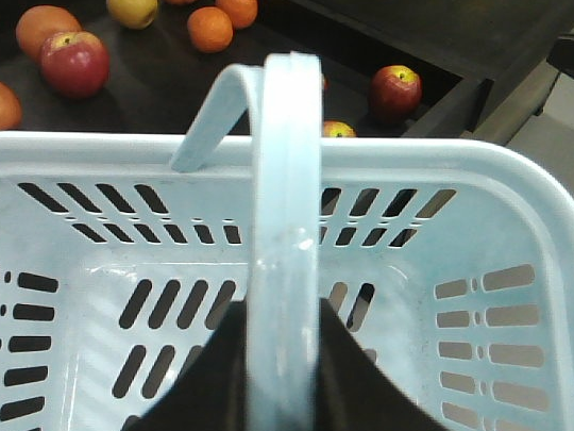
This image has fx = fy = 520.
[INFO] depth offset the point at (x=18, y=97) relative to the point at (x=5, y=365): 0.495 metres
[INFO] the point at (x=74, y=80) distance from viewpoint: 0.718 metres
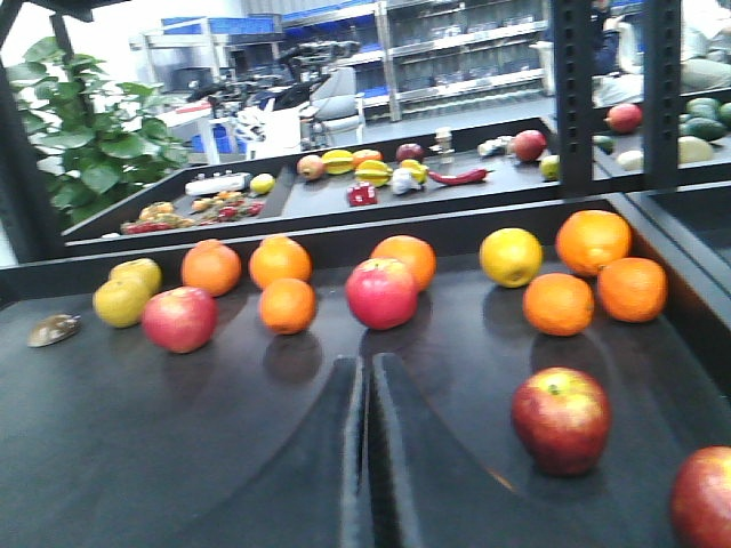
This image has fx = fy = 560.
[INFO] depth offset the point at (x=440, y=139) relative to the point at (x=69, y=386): 0.822 metres
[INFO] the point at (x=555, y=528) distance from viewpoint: 0.062 metres
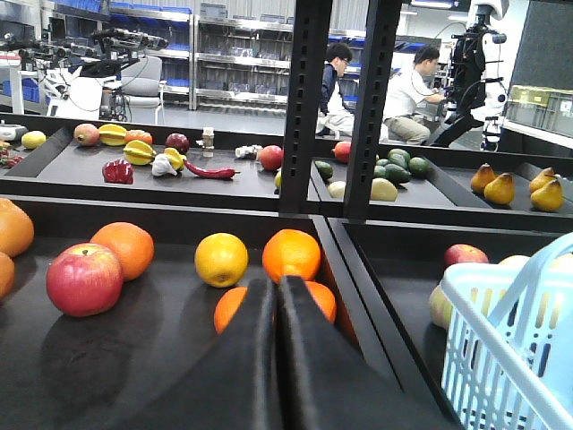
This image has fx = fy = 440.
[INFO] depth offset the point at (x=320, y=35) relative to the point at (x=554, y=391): 0.251 metres
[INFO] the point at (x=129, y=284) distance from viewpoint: 0.683 metres
